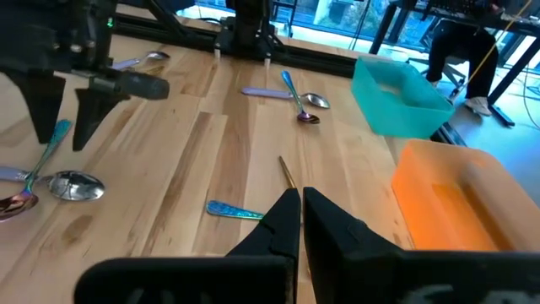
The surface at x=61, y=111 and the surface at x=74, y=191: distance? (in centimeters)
~15.2 centimeters
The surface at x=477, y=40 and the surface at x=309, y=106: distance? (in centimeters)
~265.1 centimeters
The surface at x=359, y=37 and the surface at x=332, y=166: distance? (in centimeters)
~334.6 centimeters
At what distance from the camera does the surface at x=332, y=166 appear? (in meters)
~0.391 meters
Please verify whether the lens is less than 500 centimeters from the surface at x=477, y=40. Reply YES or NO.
YES
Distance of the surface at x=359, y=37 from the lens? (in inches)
~129.3 inches
